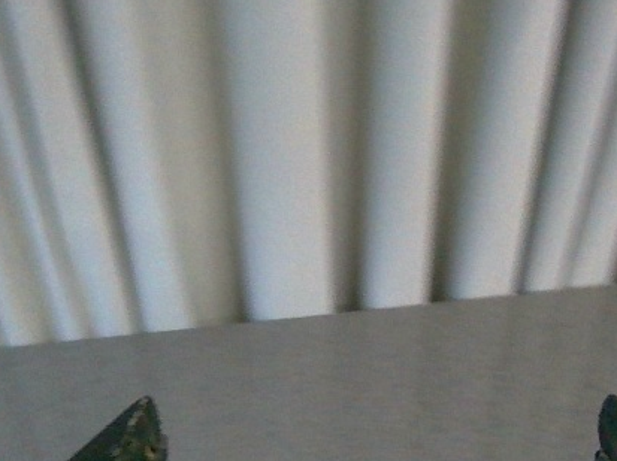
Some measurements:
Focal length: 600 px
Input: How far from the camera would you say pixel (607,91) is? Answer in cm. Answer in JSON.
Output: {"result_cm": 55.9}
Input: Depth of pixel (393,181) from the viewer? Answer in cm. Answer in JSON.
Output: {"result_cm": 58.6}
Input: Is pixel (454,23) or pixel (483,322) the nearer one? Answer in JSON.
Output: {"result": "pixel (454,23)"}
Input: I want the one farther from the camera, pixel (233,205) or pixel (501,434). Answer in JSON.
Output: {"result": "pixel (233,205)"}
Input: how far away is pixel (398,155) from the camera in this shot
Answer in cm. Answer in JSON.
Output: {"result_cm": 57.5}
